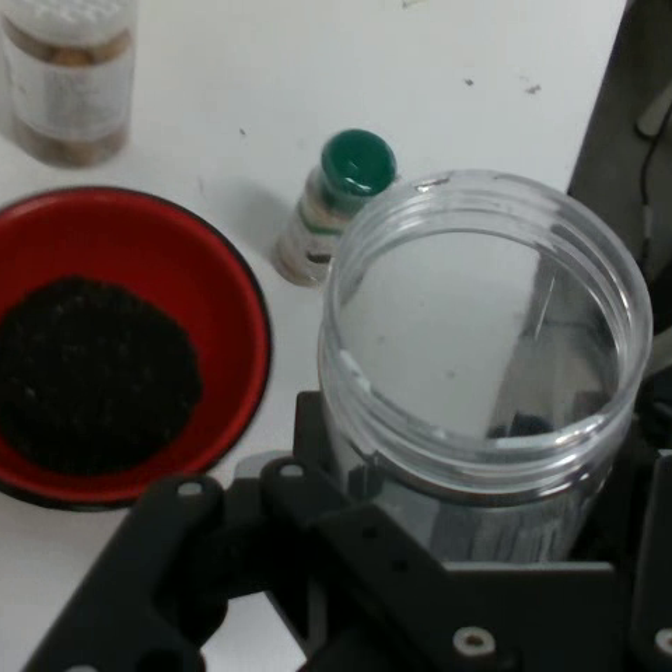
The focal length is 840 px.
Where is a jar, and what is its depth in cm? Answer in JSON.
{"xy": [67, 49], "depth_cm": 37.8}
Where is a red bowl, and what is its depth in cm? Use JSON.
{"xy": [136, 241], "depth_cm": 42.1}
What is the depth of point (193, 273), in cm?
42.2
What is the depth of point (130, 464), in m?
0.405
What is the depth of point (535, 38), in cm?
59.6
